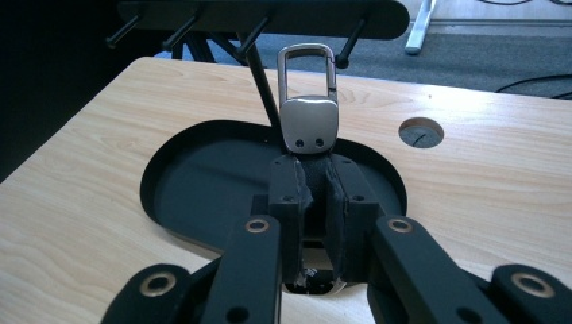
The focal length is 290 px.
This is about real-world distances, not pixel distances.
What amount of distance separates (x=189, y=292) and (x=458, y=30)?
1.730m

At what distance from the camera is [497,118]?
334mm

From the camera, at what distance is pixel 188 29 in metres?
0.220

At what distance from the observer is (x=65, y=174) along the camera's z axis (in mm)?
422

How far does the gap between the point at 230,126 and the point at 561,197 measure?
0.353 meters

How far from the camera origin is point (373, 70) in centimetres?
136.1

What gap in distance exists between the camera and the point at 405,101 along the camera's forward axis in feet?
1.233

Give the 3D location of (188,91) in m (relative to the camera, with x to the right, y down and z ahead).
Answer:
(-0.161, -0.117, 0.486)

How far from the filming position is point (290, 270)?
8.4 cm

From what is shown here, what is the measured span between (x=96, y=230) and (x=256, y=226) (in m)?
0.358

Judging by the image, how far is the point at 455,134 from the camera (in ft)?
1.087

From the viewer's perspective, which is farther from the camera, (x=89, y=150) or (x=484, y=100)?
(x=89, y=150)

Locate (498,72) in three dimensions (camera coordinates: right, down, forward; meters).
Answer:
(0.882, -0.370, 1.205)

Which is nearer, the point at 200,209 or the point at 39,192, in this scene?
the point at 200,209

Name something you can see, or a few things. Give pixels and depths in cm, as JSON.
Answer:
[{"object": "black oval tray", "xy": [203, 182], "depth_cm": 36.0}, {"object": "black peg rack", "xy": [270, 14], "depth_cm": 19.5}]

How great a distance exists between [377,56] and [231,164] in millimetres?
1277

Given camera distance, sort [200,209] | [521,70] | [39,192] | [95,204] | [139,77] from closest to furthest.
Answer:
[200,209], [95,204], [39,192], [139,77], [521,70]

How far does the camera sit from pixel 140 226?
34.1 cm
